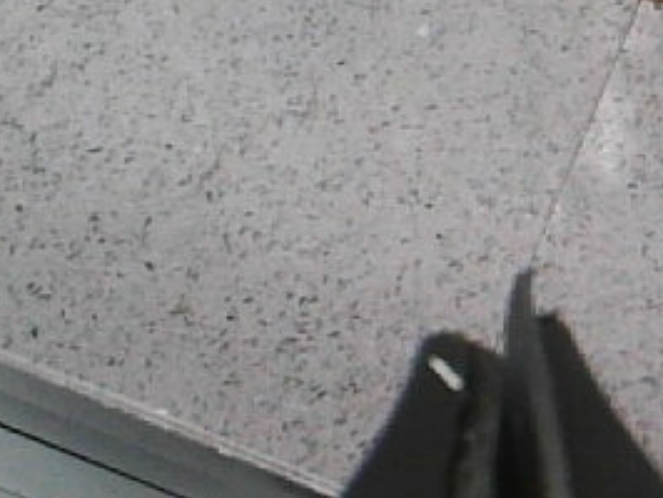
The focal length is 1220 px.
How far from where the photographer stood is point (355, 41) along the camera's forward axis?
390mm

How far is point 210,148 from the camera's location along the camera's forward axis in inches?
14.96

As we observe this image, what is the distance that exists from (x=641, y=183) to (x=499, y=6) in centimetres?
7.9

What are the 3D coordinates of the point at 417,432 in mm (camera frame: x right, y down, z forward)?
(7, 14, 95)

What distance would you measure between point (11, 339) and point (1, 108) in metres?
0.080

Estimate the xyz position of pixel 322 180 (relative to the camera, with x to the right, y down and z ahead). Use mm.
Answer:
(-3, -20, 368)

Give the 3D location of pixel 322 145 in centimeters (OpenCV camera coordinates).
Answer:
(-0.3, -3.1, 37.4)

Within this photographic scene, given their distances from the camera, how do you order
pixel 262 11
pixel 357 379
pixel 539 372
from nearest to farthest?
1. pixel 539 372
2. pixel 357 379
3. pixel 262 11

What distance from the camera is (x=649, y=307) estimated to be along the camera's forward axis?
33.5 cm

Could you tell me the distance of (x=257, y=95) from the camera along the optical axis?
15.20 inches

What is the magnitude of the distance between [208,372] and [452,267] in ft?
0.237

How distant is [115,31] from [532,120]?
0.461 ft

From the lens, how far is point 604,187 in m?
0.353

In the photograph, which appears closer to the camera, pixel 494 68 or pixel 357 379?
pixel 357 379

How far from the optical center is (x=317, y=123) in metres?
0.378

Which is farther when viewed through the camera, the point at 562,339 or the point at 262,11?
the point at 262,11

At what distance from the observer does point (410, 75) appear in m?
0.381

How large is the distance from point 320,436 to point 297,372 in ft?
0.063

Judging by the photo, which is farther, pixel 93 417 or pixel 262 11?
pixel 262 11

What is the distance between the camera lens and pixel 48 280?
14.45 inches

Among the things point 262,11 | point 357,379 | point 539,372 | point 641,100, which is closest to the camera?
point 539,372

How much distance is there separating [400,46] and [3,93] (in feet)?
0.412

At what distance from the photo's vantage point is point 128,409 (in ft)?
1.131
